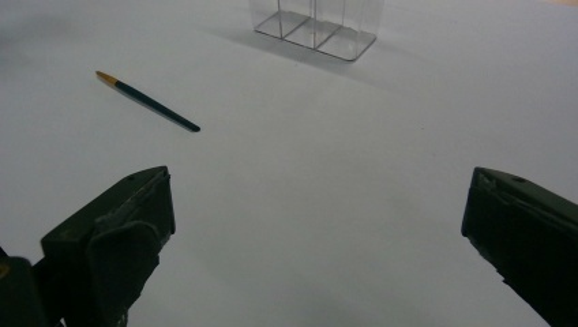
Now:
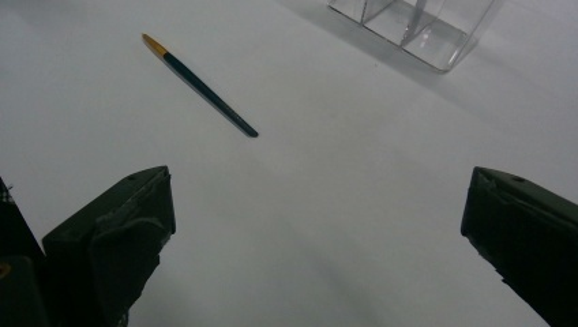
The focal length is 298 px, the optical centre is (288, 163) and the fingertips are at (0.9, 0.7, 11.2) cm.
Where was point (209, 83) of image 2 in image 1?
[157, 99]
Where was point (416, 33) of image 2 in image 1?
[326, 38]
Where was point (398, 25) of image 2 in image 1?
[312, 35]
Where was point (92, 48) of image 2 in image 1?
[50, 88]
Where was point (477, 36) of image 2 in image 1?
[375, 33]
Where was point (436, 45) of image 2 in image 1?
[344, 44]
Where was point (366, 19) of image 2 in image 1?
[285, 35]
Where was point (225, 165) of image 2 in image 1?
[173, 156]
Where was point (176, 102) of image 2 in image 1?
[128, 117]
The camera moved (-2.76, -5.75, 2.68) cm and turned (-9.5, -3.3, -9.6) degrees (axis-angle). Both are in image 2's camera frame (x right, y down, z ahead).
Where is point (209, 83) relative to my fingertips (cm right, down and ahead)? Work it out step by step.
Same point in image 1: (157, 99)
Lens distortion: small
With the camera's turn undone = (157, 99) rotated by (9.5, 3.3, 9.6) degrees = (187, 26)
Disparity in y = 26 - 83 = -57 px
Pixels from centre = 26 - 163 = -137 px
Depth = (focal length * move down - pixels from centre * move ahead) / disparity = (298 * (-5.75) - (-137) * 2.68) / (-57) = (-1713.5 - (-367.16)) / (-57) = -1346.34 / (-57) = 23.6 cm
Right of the camera = (x - centre x) * depth / focal length = (209 - 288) * 23.6 / 298 = -6.3 cm
Down from the camera = (y - centre y) * depth / focal length = (83 - 163) * 23.6 / 298 = -6.3 cm
Offset = (right, down, depth) - fingertips = (-6.3, -6.3, 23.6) - (0.9, 0.7, 11.2) = (-7.2, -7.0, 12.4) cm
Between the fingers? no
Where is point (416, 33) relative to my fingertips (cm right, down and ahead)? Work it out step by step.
Same point in image 1: (326, 38)
Lens distortion: small
With the camera's turn undone = (326, 38) rotated by (9.5, 3.3, 9.6) degrees = (375, -16)
Disparity in y = -16 - 33 = -49 px
Pixels from centre = -16 - 163 = -179 px
Depth = (focal length * move down - pixels from centre * move ahead) / disparity = (298 * (-5.75) - (-179) * 2.68) / (-49) = (-1713.5 - (-479.72)) / (-49) = -1233.78 / (-49) = 25.2 cm
Right of the camera: about 10.9 cm
Down from the camera: about -11.1 cm
Offset = (right, down, depth) - fingertips = (10.9, -11.1, 25.2) - (0.9, 0.7, 11.2) = (10.0, -11.8, 14.0) cm
Between the fingers? no
